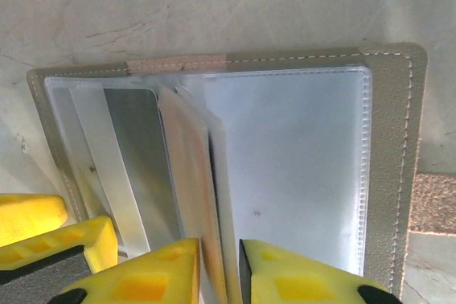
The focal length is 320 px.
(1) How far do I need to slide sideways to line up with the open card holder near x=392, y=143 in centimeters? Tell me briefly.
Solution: Estimate: 5cm right.
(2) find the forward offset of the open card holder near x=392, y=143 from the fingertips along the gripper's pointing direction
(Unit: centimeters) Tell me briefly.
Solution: 2cm forward.
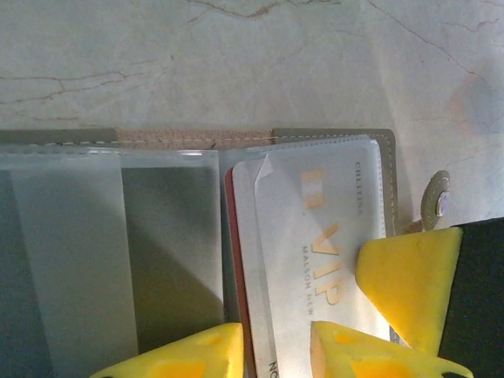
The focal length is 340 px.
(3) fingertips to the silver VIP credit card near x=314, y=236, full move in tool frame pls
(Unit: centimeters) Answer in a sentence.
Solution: Move 1cm right, 2cm up and 2cm forward.
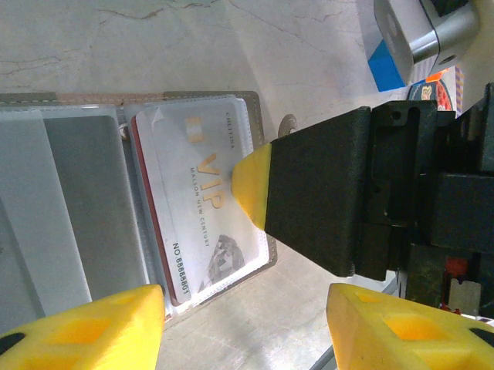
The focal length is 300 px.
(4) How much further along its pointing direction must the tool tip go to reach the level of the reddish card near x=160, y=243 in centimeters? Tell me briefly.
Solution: Something like 4cm.
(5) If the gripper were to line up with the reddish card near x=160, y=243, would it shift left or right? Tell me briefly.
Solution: Looks like left.
